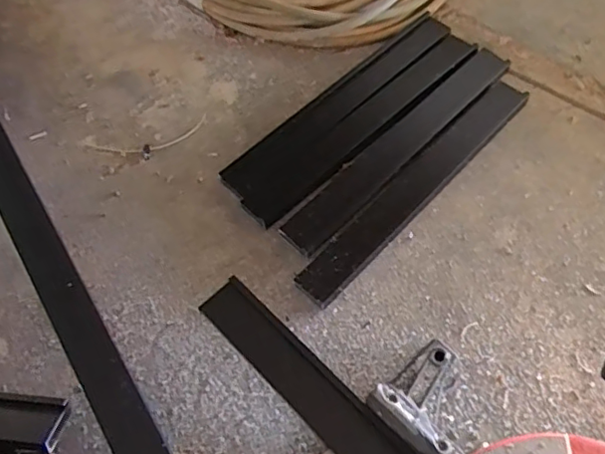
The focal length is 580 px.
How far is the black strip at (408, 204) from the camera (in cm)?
68.3
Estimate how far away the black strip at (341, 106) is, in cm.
76.7
